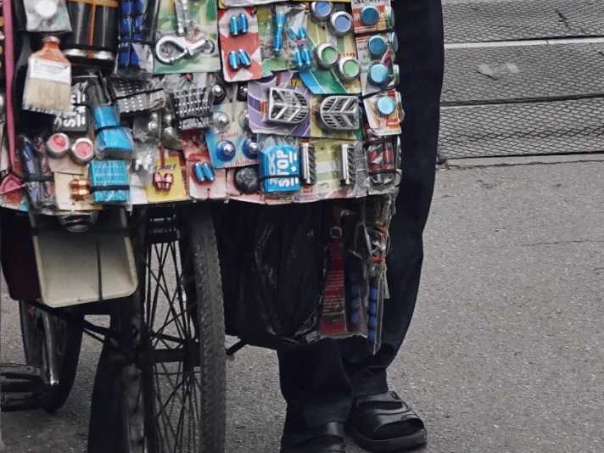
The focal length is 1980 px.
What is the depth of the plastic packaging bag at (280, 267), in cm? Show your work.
Endpoints: (273, 206), (273, 350)
Physical span: about 25.8 cm
Span in pixels = 350 - 206 = 144 px
Depth = focal length * physical span / span in pixels = 1980 * 25.8 / 144 = 354.8 cm
